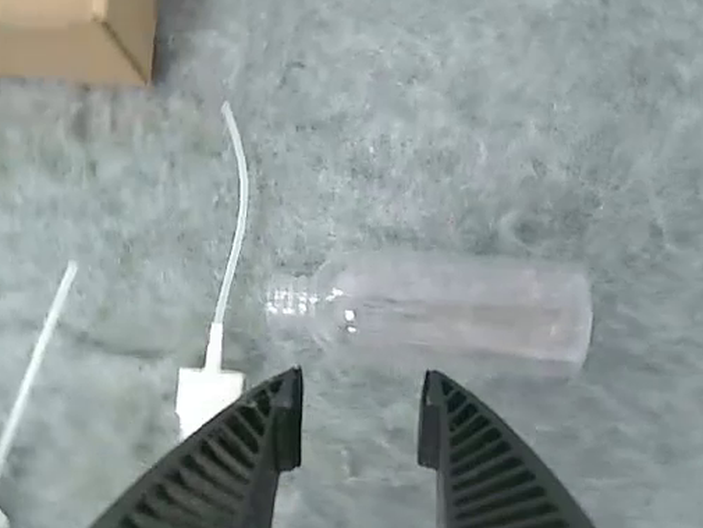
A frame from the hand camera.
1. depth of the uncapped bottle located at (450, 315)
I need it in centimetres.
25.4 centimetres
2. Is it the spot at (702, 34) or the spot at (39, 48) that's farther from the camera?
the spot at (702, 34)
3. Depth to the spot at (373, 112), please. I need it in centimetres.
27.2 centimetres
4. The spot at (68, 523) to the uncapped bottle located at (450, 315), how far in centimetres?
16.4 centimetres
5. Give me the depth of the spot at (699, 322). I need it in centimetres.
25.7 centimetres
